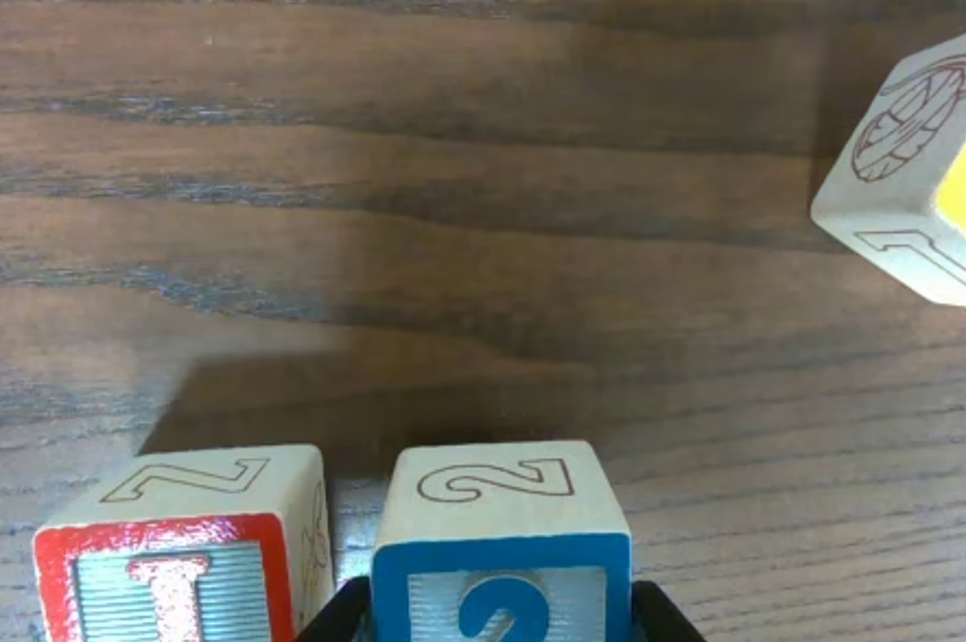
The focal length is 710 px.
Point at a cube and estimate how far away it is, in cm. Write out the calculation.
Pixel: (503, 544)
Opposite edges: (375, 602), (628, 593)
Size in the image = √((628 − 375)² + (602 − 593)²) = 253 px
True size ≈ 2.8 cm
Depth = focal length × true size / size in the image = 710 × 2.8 / 253 = 7.9 cm
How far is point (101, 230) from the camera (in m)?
0.106
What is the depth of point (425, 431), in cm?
11.5
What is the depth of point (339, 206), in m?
0.108
